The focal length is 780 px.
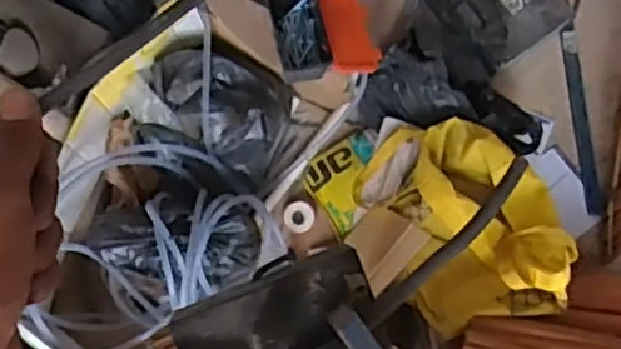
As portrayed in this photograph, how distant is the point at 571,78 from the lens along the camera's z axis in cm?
140.4

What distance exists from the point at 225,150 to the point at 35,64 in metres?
0.360

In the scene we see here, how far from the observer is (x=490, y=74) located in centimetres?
132.8

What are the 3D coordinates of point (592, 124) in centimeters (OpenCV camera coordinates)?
(49.5, -8.8, 138.5)

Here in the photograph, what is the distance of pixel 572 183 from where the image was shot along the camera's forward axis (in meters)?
1.369

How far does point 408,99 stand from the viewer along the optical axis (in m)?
1.299

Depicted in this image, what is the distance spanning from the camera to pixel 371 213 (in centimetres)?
128.1

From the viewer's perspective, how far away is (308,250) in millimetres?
1304

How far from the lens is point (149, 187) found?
1237mm

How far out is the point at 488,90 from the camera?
1.320 metres

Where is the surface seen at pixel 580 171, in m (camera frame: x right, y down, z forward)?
(0.467, -0.004, 1.368)

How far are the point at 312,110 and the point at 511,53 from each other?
0.346 m

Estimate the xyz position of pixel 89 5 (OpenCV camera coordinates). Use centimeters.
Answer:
(-36.9, -28.2, 129.3)

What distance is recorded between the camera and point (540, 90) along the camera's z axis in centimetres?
140.3
